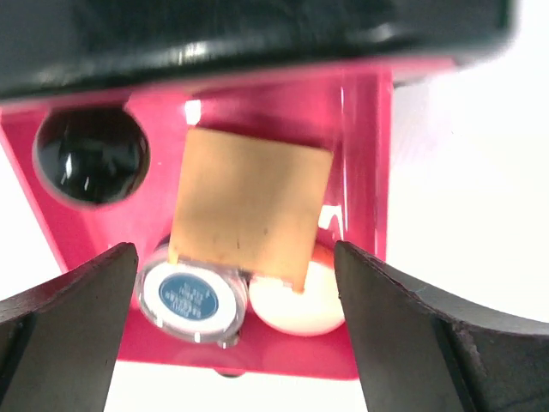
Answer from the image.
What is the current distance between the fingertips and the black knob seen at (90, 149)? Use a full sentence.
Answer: The Euclidean distance from the gripper fingertips to the black knob seen at (90, 149) is 7.1 cm.
